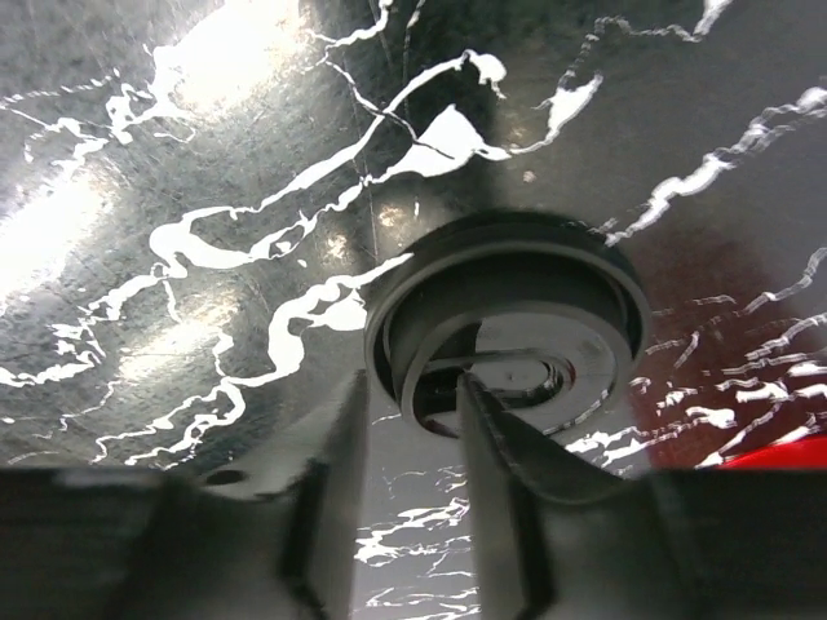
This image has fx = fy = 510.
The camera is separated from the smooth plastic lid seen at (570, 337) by 14 centimetres.
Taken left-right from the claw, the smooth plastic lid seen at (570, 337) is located 4 centimetres to the right.
